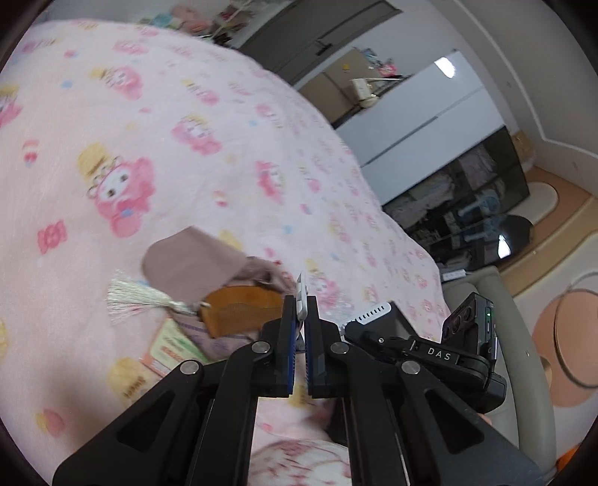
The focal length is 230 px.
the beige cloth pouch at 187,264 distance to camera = 20.2 centimetres.
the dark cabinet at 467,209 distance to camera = 172.0 centimetres.
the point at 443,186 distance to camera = 172.7 centimetres.
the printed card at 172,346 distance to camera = 15.9 centimetres.
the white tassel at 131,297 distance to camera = 14.9 centimetres.
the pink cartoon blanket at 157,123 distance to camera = 23.3 centimetres.
